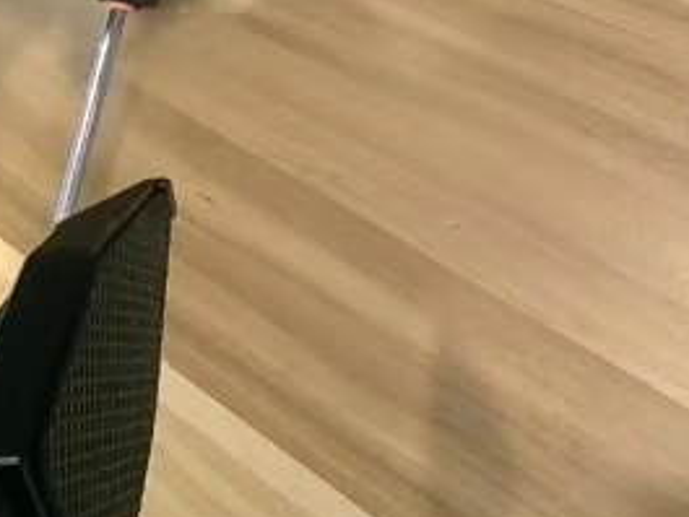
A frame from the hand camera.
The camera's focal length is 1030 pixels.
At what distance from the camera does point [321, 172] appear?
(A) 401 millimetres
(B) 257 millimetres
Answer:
B
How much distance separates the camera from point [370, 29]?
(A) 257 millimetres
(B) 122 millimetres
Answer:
A
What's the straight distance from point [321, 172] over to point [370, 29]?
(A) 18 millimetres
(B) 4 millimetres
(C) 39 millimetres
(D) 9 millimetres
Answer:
C
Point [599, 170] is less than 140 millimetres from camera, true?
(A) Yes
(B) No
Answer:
B
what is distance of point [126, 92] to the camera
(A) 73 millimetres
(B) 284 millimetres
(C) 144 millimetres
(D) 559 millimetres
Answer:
B
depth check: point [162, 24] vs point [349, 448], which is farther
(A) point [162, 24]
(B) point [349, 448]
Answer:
A
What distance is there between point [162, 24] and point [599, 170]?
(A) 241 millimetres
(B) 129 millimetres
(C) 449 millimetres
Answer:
B
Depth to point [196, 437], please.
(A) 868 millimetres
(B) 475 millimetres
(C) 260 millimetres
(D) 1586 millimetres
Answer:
C
